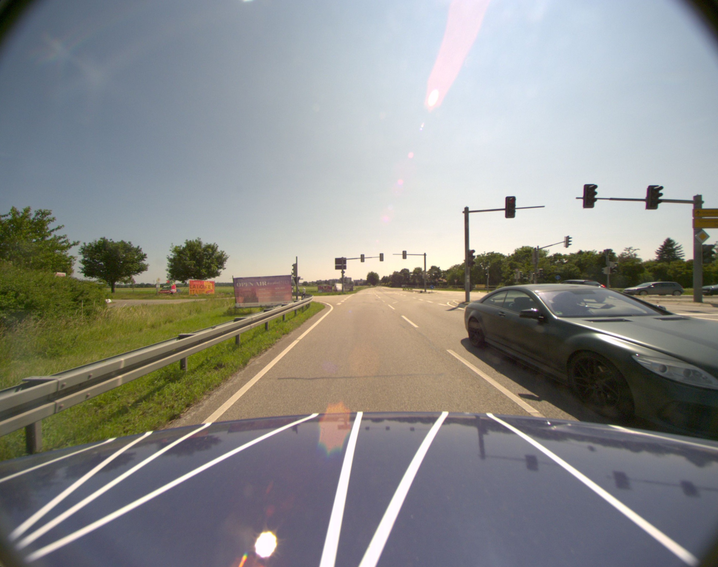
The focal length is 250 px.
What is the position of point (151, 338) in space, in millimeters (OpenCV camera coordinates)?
(-7365, 1827, 8908)

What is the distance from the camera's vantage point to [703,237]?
15.0 meters

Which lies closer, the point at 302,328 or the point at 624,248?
the point at 302,328

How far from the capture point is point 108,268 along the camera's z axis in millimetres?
55328

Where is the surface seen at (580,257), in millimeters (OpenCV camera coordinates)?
(66242, -8543, 75823)

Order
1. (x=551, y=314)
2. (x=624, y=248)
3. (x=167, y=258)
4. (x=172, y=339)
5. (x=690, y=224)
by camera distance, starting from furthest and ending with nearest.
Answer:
(x=624, y=248), (x=167, y=258), (x=690, y=224), (x=172, y=339), (x=551, y=314)

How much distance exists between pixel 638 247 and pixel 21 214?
109m

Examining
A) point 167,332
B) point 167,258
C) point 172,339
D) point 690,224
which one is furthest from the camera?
point 167,258

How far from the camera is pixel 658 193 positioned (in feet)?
48.0

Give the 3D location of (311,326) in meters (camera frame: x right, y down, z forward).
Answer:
(-1.94, 1.57, 9.94)

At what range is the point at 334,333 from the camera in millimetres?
8380

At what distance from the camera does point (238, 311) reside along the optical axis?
14.8 meters

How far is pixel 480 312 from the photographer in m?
5.11

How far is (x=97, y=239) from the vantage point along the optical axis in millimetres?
55559

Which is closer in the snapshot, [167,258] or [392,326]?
[392,326]

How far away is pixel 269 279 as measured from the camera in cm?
1464

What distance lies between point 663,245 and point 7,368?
114673 millimetres

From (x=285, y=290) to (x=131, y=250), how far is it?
64.0m

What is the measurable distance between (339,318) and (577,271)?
86860 mm

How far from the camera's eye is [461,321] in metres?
6.35

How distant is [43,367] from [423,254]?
39.3 meters

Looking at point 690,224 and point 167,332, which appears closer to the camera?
point 167,332

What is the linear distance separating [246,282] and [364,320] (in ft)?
26.1
